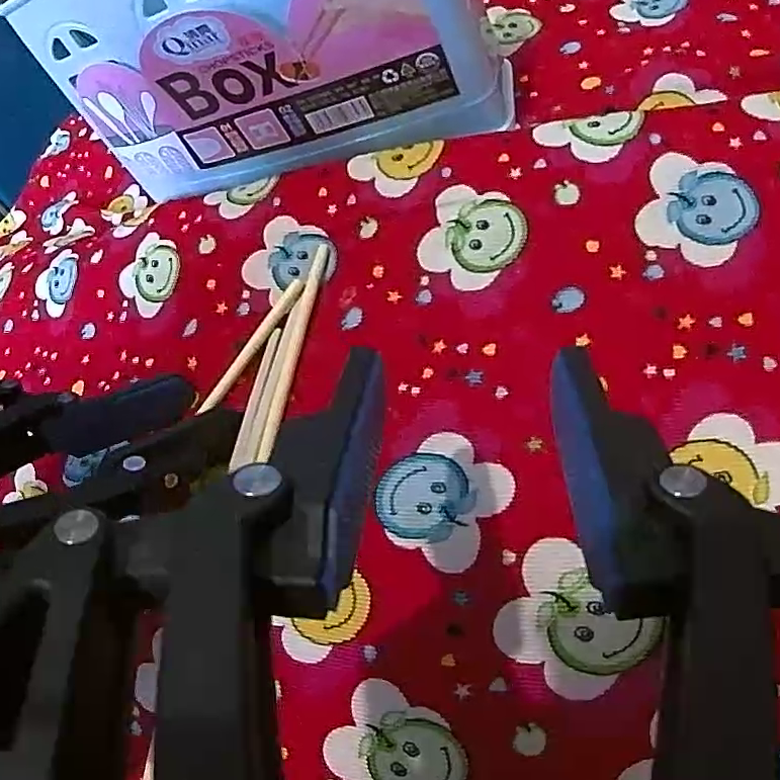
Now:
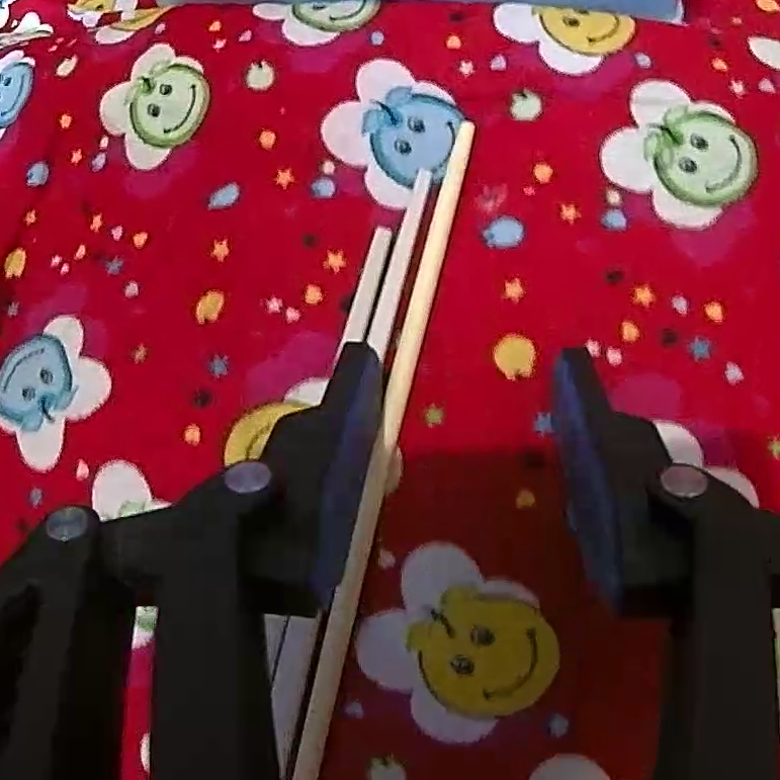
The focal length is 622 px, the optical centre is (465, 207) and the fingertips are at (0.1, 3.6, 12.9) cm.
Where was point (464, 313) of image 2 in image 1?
[325, 379]
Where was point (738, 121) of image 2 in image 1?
[513, 200]
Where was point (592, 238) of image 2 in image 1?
[408, 312]
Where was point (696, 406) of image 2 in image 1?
[471, 420]
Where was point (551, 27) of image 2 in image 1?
[383, 165]
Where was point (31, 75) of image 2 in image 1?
[76, 265]
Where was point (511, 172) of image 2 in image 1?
[358, 276]
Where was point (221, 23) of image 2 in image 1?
[185, 212]
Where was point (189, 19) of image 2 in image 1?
[168, 213]
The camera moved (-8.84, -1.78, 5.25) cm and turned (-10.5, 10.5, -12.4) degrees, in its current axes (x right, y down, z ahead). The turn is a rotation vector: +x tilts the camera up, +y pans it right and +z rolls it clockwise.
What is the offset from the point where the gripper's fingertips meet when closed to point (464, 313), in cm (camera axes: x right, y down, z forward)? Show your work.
Same point in image 1: (325, 379)
Lens distortion: small
Without the rotation = (325, 379) rotated by (10.5, -10.5, 12.4) degrees = (182, 221)
Disparity in x = 182 - 464 = -282 px
Pixels from centre = 182 - 465 = -283 px
Depth = (focal length * move right - pixels from centre * move ahead) / disparity = (622 * (-8.84) - (-283) * 5.25) / (-282) = (-5498.48 - (-1485.75)) / (-282) = -4012.73 / (-282) = 14.2 cm
Right of the camera = (x - centre x) * depth / focal length = (464 - 465) * 14.2 / 622 = 0.0 cm
Down from the camera = (y - centre y) * depth / focal length = (313 - 207) * 14.2 / 622 = 2.4 cm
Offset = (right, down, depth) - fingertips = (0.0, 2.4, 14.2) - (0.1, 3.6, 12.9) = (-0.1, -1.2, 1.3) cm
Would closing now pinch that exact spot? no
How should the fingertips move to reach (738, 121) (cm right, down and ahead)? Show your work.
Same point in image 1: (513, 200)
Lens distortion: large, but it mostly cancels out here
Without the rotation = (513, 200) rotated by (10.5, -10.5, 12.4) degrees = (412, 83)
Disparity in x = 412 - 738 = -326 px
Pixels from centre = 412 - 465 = -53 px
Depth = (focal length * move right - pixels from centre * move ahead) / disparity = (622 * (-8.84) - (-53) * 5.25) / (-326) = (-5498.48 - (-278.25)) / (-326) = -5220.23 / (-326) = 16.0 cm
Right of the camera ≈ 7.6 cm
Down from the camera ≈ -2.4 cm
Offset = (right, down, depth) - fingertips = (7.6, -2.4, 16.0) - (0.1, 3.6, 12.9) = (7.5, -6.0, 3.1) cm
Would closing now pinch that exact spot? no
